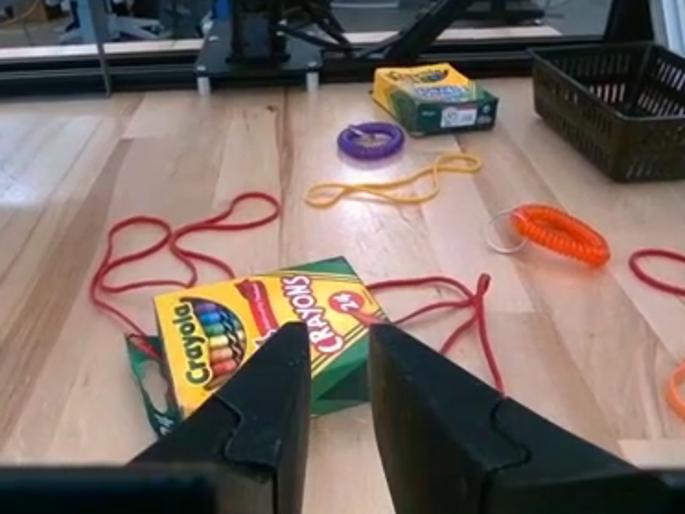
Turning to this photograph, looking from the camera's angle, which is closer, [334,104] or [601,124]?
[601,124]

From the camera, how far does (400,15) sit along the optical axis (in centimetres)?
337.3

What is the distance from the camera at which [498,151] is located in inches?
18.43

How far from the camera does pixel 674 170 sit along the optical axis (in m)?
0.42

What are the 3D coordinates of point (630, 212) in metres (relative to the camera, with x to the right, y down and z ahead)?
(0.182, -0.028, 0.396)

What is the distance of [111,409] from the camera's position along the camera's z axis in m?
0.25

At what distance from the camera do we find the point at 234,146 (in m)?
0.48

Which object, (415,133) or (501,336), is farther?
(415,133)

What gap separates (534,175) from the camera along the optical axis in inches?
17.19

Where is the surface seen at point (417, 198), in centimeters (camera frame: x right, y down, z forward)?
(4.9, -4.0, 40.8)

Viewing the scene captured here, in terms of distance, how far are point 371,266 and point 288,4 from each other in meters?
0.34

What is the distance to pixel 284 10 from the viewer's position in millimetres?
579

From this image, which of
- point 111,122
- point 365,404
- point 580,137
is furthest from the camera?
point 111,122

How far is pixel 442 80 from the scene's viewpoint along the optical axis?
522mm

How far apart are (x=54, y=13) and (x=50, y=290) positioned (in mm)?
3146

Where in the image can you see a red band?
(207,225)

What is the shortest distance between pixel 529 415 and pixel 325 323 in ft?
0.63

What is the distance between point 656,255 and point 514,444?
0.33 metres
